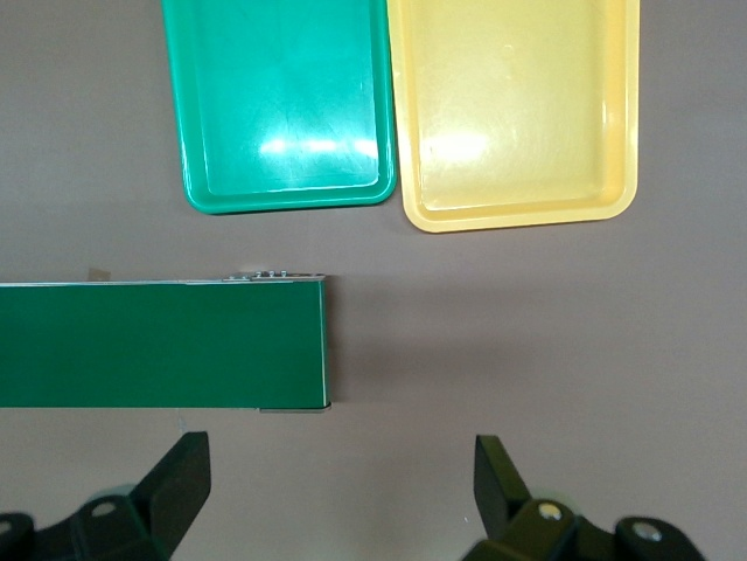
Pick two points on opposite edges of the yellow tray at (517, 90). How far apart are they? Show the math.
True size ≈ 26.5 cm
Edge pixels: (397, 116), (636, 116)
Size in pixels = 636 − 397 = 239 px
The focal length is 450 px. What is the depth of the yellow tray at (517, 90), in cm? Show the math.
Depth = focal length × true size ÷ size in pixels = 450 × 26.5 ÷ 239 = 49.9 cm
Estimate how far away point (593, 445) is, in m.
0.58
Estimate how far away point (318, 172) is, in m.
0.55
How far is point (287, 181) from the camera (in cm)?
55.1
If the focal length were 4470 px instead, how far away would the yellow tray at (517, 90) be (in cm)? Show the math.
Depth = focal length × true size ÷ size in pixels = 4470 × 26.5 ÷ 239 = 495.6 cm
